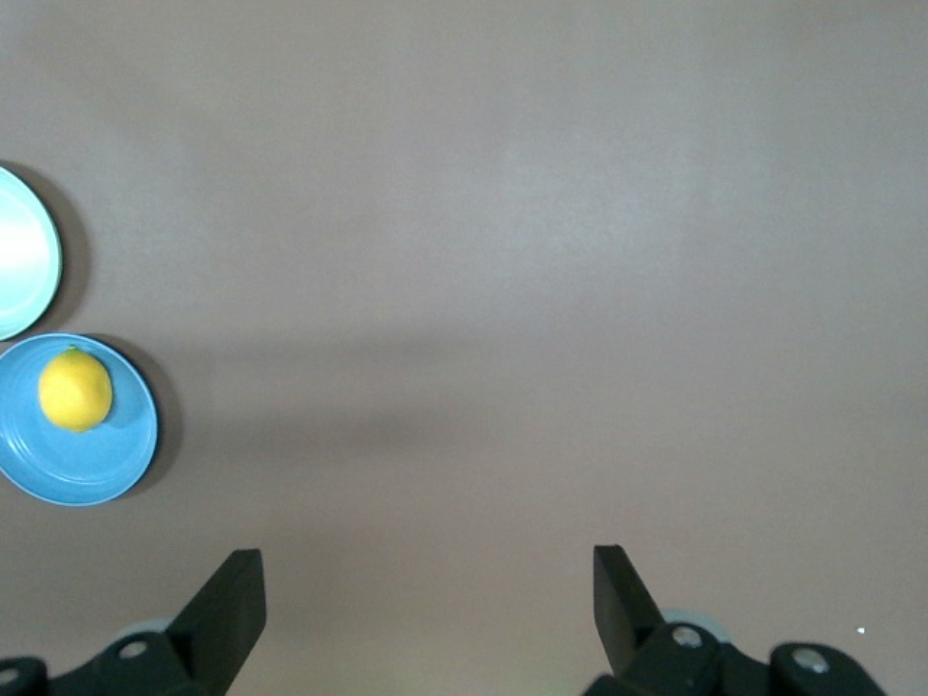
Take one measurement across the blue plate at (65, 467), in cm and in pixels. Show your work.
Real size ≈ 19.9 cm
Edges: (79, 335), (79, 505)
Apparent size = 505 − 335 = 170 px
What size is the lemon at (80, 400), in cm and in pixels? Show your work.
Real size ≈ 8.0 cm
Edges: (53, 358), (96, 423)
Apparent size = √((96 − 53)² + (423 − 358)²) = 78 px
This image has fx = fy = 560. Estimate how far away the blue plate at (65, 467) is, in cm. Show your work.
Depth = focal length × real size / apparent size = 560 × 19.9 / 170 = 65.6 cm
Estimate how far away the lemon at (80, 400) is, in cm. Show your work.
Depth = focal length × real size / apparent size = 560 × 8.0 / 78 = 57.4 cm
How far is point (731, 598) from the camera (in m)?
0.664
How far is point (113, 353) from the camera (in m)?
0.616
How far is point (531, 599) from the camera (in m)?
0.671
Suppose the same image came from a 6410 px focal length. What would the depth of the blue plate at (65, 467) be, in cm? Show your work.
Depth = focal length × real size / apparent size = 6410 × 19.9 / 170 = 750.3 cm
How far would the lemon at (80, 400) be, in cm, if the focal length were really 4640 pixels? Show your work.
Depth = focal length × real size / apparent size = 4640 × 8.0 / 78 = 475.9 cm
